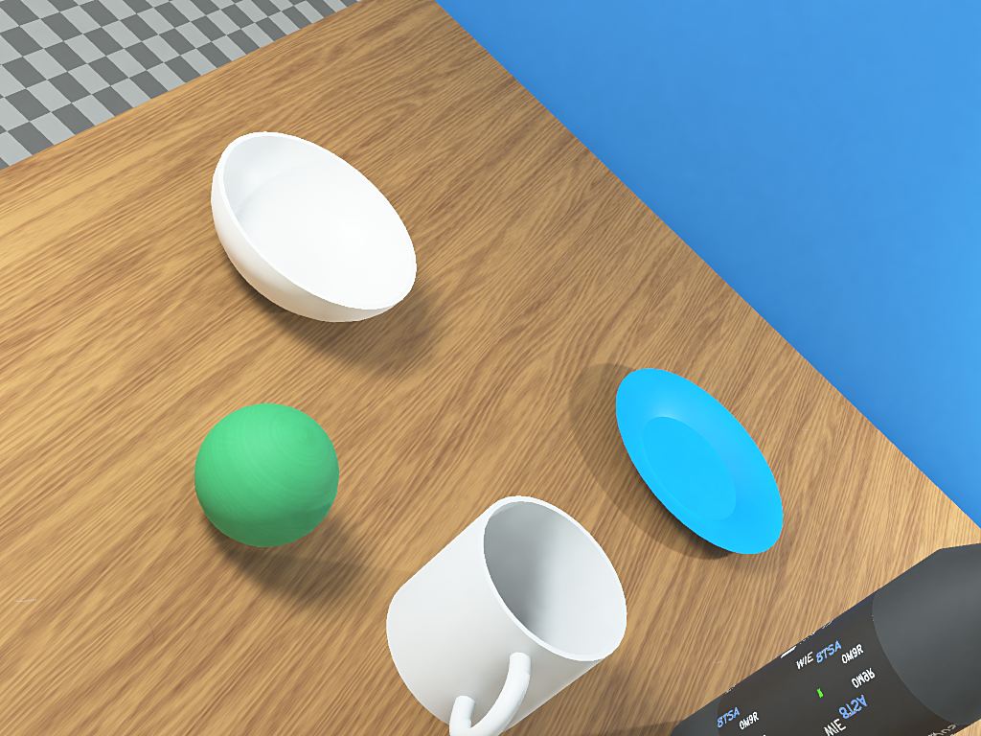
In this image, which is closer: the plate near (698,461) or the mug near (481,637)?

the mug

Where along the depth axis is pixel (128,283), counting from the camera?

723 millimetres

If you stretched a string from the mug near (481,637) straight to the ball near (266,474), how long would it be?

123 millimetres

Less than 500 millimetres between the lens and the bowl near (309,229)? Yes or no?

no

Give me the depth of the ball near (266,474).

620 millimetres

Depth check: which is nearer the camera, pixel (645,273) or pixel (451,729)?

pixel (451,729)

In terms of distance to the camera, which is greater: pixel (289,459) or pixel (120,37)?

pixel (120,37)

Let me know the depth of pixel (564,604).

715 millimetres

